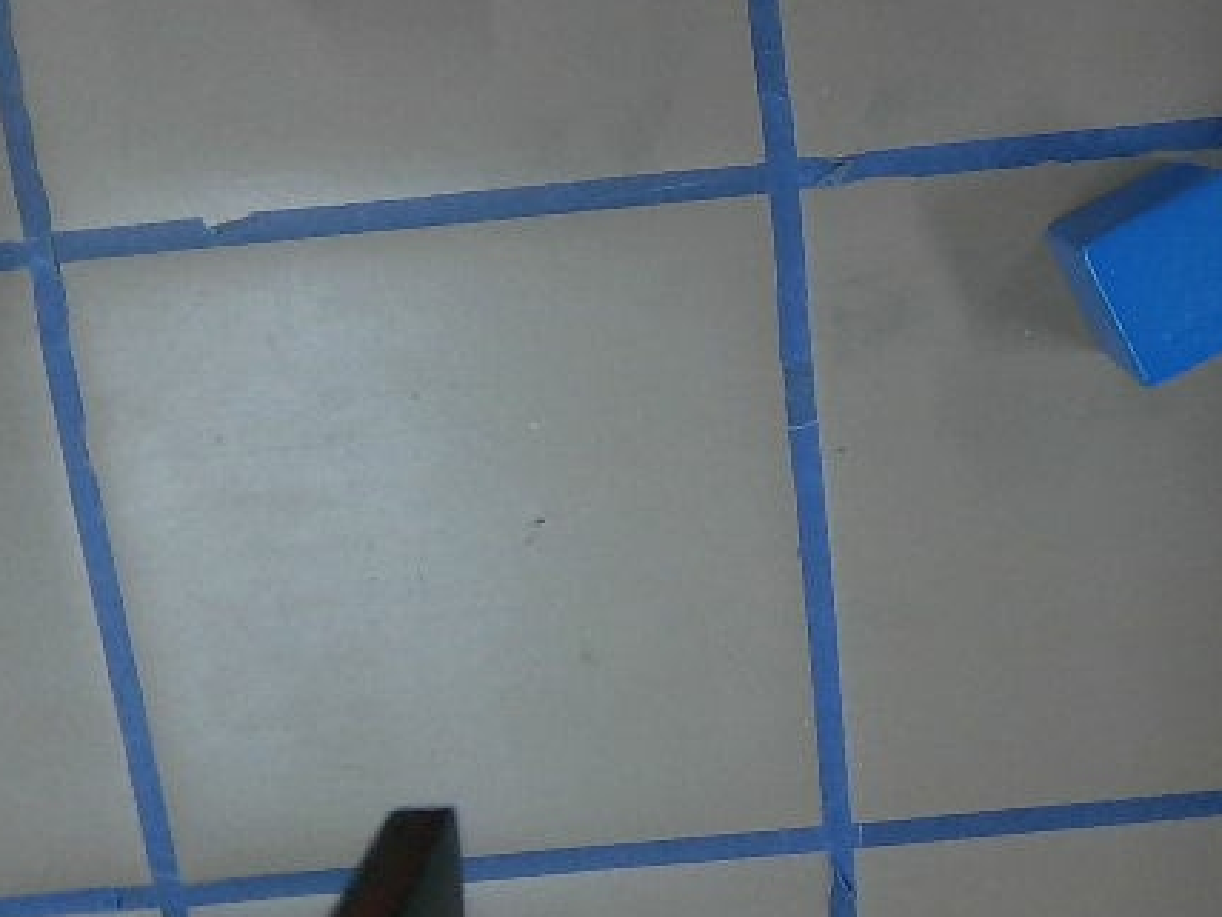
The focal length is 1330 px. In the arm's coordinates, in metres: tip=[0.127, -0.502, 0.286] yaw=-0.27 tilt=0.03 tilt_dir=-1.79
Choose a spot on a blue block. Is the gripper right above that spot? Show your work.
Blue block: at (1166, 258)
Where the gripper would land: (793, 403)
Gap right in the image ≈ 0.107 m
Gap up in the image ≈ 0.050 m
Image right, in the arm's axes = (cos(yaw), sin(yaw)) = (cos(-0.27), sin(-0.27)) = (0.964, -0.267)
Image up, in the arm's axes = (-sin(yaw), cos(yaw)) = (0.267, 0.964)
Move = gap right × image right + gap up × image up = 0.107 × (0.964, -0.267) + 0.050 × (0.267, 0.964) = (0.116, 0.020) m
Goal = tip + move = (0.127, -0.502) + (0.116, 0.020) = (0.243, -0.482) m
Distance to move = √(0.116² + 0.020²) = 0.118 m
Lined up (within 0.02 m)? 0.118 ≥ 0.02, so no
